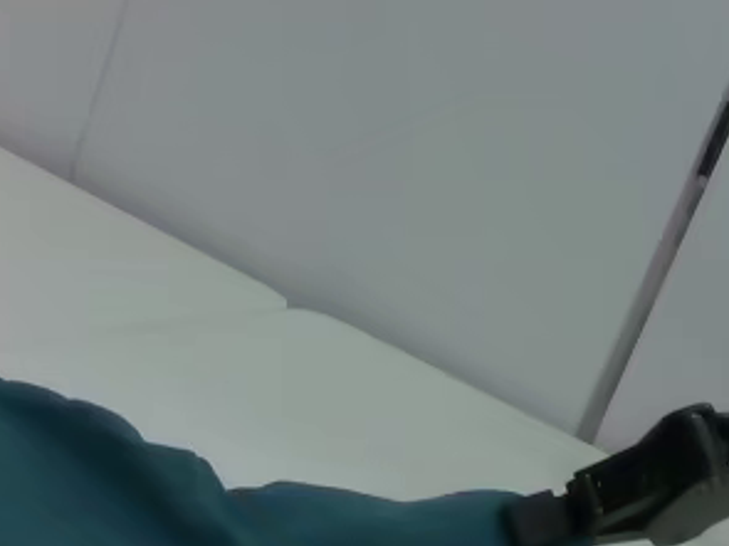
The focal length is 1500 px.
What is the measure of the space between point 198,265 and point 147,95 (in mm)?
140

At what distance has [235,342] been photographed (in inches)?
31.61

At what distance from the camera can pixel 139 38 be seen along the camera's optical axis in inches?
39.39

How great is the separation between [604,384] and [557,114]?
0.522 ft

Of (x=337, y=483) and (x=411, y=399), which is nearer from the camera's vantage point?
(x=337, y=483)

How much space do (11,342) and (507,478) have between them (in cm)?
25.7

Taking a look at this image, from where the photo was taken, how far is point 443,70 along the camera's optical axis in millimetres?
910

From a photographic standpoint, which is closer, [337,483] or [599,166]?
[337,483]

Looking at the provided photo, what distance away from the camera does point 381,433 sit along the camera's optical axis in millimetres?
751

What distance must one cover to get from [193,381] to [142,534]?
0.209m

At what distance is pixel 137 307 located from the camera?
0.794m

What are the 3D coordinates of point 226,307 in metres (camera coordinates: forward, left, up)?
(0.862, 0.080, -0.020)

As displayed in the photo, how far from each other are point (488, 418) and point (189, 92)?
0.306m

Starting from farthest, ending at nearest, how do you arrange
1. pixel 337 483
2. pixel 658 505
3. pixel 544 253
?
1. pixel 544 253
2. pixel 337 483
3. pixel 658 505

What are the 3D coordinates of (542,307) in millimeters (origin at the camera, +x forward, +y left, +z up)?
(892, -105, -21)

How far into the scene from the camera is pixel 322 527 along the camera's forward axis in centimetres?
56.6

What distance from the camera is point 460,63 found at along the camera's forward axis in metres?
0.905

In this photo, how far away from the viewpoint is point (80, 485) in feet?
1.777

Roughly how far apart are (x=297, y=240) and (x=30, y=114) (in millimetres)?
225

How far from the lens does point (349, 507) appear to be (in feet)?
1.926

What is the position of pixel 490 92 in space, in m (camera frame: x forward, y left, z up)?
(0.897, -0.074, 0.107)

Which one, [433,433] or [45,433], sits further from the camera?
[433,433]

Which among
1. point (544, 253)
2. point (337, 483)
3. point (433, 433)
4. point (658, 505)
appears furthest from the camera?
point (544, 253)
